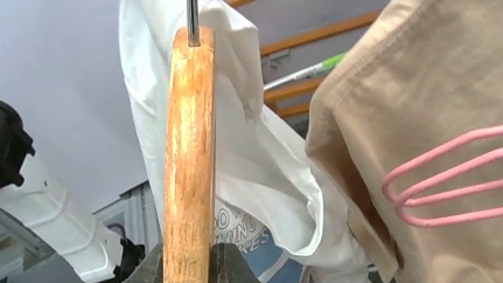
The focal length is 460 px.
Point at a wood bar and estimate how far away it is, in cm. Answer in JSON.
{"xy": [189, 146], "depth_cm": 10.6}
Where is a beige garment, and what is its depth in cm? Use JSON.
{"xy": [484, 27], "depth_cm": 27.7}
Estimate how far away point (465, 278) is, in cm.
40.8
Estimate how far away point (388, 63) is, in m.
0.283
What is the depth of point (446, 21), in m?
0.273
